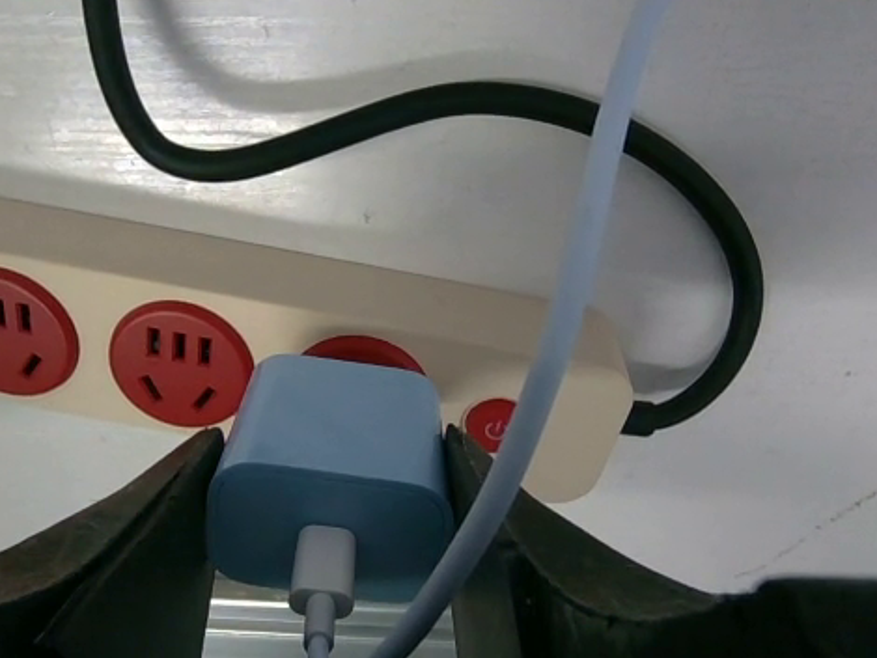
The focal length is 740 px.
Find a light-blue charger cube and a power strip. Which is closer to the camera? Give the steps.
Light-blue charger cube: pixel (336, 438), depth: about 13.1 cm
Power strip: pixel (109, 280), depth: about 17.5 cm
Depths: 13.1 < 17.5
Answer: light-blue charger cube
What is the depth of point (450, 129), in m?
0.176
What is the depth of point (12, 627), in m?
0.061
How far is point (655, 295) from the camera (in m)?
0.194
